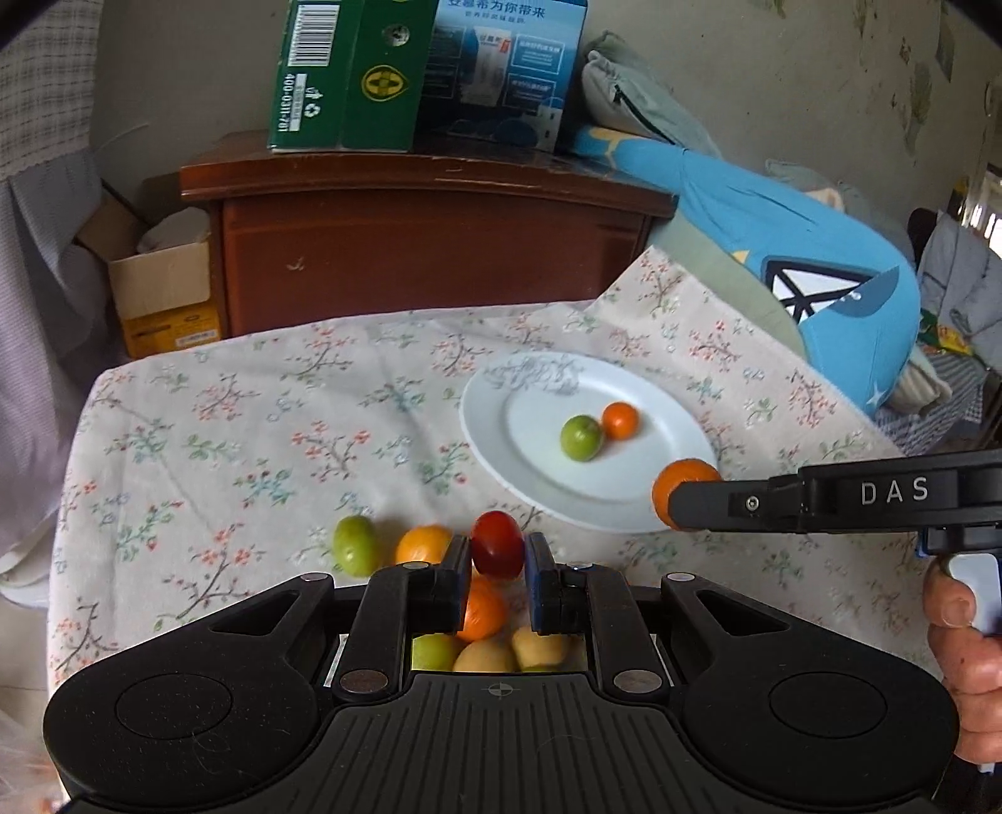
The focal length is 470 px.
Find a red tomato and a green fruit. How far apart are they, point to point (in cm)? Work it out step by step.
Red tomato: pixel (495, 538), depth ~ 14.8 cm
Green fruit: pixel (582, 436), depth ~ 31.2 cm
Gap in the image plane ~ 6.4 cm
Depth gap = 31.2 - 14.8 = 16.4 cm
Total distance = sqrt(gap in the image plane**2 + depth gap**2) = sqrt(6.4**2 + 16.4**2) = 17.6 cm
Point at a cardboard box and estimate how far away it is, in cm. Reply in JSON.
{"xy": [352, 61], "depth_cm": 24.8}
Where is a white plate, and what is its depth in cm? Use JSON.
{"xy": [516, 405], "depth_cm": 36.5}
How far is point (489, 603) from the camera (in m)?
0.210
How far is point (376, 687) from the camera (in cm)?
5.8
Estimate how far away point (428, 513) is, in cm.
27.5
